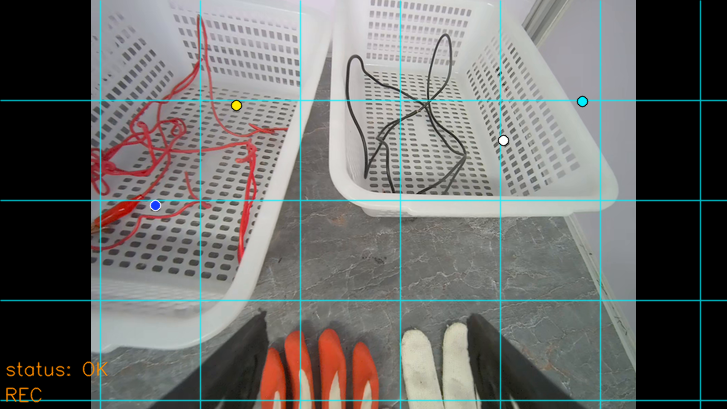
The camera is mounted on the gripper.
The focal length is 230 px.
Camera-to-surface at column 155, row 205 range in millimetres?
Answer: 257
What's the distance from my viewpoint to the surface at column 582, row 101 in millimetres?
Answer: 347
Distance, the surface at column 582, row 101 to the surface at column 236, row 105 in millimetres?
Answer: 526
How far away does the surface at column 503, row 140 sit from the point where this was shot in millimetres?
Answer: 317
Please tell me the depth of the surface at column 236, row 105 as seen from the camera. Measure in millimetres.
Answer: 331
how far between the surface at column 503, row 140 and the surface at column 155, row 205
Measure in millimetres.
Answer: 440
